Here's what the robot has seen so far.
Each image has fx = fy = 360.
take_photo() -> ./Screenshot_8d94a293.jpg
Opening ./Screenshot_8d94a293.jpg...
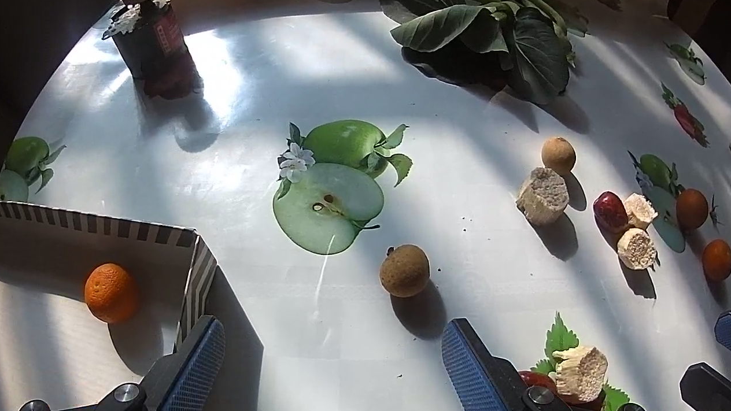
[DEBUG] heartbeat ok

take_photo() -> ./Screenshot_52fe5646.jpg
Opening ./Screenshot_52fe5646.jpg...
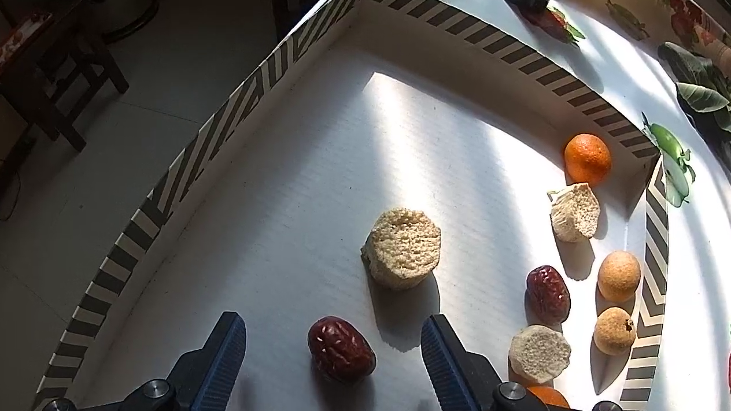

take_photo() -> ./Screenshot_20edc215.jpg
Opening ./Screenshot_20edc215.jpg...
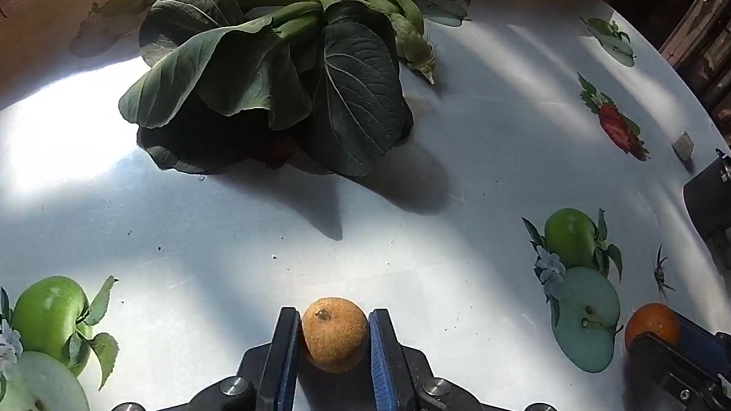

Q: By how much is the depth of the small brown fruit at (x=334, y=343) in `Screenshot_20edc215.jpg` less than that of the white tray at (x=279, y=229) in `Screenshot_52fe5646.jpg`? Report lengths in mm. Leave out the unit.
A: 43
